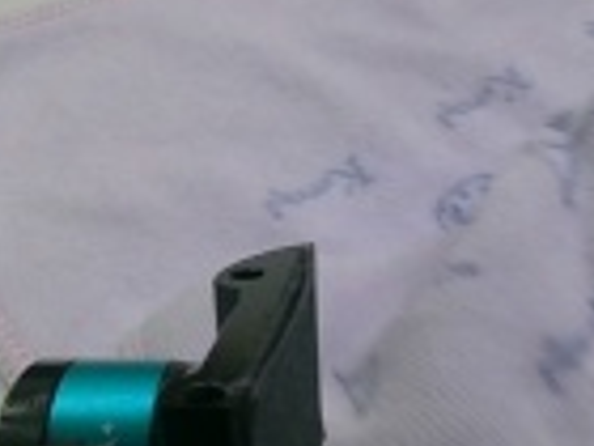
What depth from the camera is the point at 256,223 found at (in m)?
0.208

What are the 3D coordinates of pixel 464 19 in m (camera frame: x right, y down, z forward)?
(0.046, -0.054, 0.247)

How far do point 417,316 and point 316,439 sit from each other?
8.2 cm

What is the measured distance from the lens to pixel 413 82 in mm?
233

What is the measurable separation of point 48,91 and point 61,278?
0.053 metres

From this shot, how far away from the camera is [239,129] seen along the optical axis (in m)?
0.224

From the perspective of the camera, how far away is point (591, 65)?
23.8 cm

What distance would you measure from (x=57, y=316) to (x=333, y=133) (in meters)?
0.076

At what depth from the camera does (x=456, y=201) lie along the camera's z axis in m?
0.211

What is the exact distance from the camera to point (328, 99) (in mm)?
229

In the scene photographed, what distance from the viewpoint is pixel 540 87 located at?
23.3 cm

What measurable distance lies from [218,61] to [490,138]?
0.070 meters

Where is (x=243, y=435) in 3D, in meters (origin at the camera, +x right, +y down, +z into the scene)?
(-0.004, 0.017, 0.075)

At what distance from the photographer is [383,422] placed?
165mm

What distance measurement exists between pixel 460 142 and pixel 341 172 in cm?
3.0

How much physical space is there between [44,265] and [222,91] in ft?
0.201

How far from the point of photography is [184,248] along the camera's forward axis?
20.4cm

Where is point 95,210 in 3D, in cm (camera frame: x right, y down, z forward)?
(-4.3, -0.2, 21.0)
